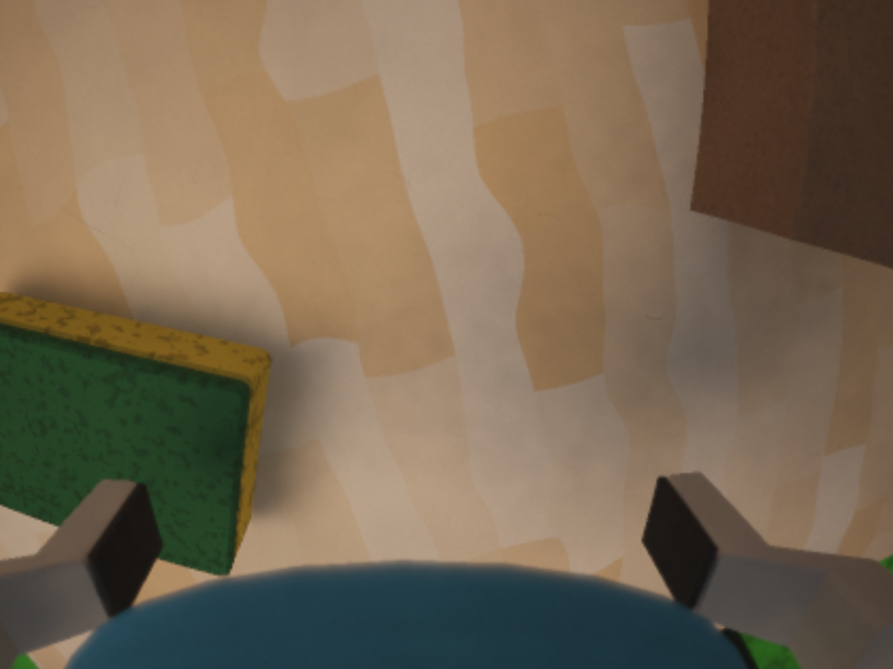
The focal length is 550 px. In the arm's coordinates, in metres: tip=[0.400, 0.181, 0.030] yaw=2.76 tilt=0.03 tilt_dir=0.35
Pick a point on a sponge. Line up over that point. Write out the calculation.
Sponge: at (109, 418)
Going straight down, the gripper lands at: (404, 408)
Offset right in the picture ≈ -0.071 m
Offset up in the picture ≈ 0.010 m
Picture right, in the arm's axes = (cos(yaw), sin(yaw)) = (cos(2.76), sin(2.76)) = (-0.928, 0.372)
Picture up, in the arm's axes = (-sin(yaw), cos(yaw)) = (-0.372, -0.928)
Move = offset right × picture right + offset up × picture up = -0.071 × (-0.928, 0.372) + 0.010 × (-0.372, -0.928) = (0.062, -0.036) m
Goal = tip + move = (0.400, 0.181) + (0.062, -0.036) = (0.462, 0.145) m
Length of the move = √(0.062² + (-0.036)²) = 0.072 m
Lined up before the move (within 0.02 m)? 0.072 ≥ 0.02, so no
